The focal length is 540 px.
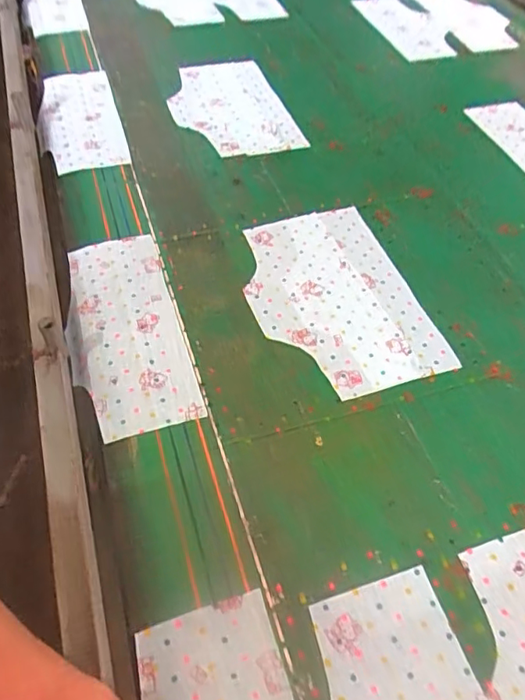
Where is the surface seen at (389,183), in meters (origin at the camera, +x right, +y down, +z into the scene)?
(0.218, -0.285, 0.929)

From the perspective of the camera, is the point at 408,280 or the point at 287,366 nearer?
the point at 287,366

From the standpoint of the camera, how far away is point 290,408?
25.04 inches

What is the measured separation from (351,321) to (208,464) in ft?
0.907

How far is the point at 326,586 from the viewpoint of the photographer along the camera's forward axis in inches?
20.06

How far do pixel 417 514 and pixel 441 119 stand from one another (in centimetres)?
83.6

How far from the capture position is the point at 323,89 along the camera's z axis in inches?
39.64

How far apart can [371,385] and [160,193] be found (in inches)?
18.87

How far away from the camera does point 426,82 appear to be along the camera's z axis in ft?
3.891

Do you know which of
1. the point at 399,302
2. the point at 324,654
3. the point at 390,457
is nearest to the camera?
the point at 324,654

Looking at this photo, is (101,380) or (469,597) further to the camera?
(101,380)

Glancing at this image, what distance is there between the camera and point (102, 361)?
0.671 metres

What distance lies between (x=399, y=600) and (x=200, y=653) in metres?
0.188

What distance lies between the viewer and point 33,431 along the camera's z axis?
1628 millimetres

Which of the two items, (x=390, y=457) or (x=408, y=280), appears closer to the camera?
(x=390, y=457)

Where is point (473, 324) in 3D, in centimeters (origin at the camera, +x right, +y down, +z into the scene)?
(28.7, -3.5, 73.6)

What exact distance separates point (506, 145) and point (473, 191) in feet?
0.621

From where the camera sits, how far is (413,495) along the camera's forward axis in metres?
0.572

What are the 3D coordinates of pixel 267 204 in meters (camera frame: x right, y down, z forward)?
(0.008, -0.234, 0.870)

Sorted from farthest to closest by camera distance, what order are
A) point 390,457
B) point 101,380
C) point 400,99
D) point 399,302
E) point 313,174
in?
point 400,99 → point 313,174 → point 399,302 → point 101,380 → point 390,457

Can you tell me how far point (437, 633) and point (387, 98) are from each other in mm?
954

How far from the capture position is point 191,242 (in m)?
0.812

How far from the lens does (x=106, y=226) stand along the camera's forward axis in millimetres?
1025
